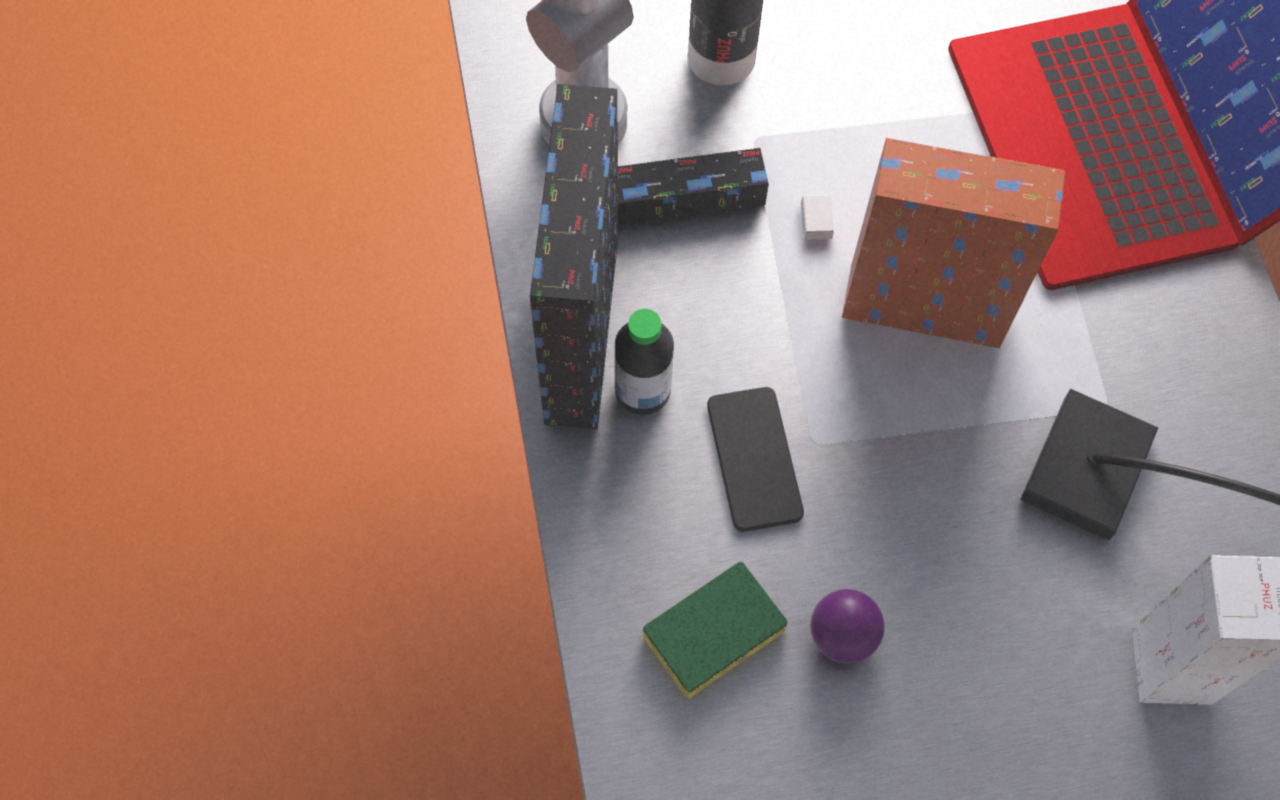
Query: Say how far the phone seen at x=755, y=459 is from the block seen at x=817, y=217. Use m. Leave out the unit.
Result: 0.27
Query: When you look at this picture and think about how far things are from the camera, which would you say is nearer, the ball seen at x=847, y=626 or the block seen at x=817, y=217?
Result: ball
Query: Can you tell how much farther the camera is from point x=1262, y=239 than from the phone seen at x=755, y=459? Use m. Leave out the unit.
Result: 0.50
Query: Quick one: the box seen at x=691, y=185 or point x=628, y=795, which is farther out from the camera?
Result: box seen at x=691, y=185
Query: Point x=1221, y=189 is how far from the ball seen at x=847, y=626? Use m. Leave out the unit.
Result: 0.64
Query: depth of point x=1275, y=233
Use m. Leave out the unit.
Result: 1.98
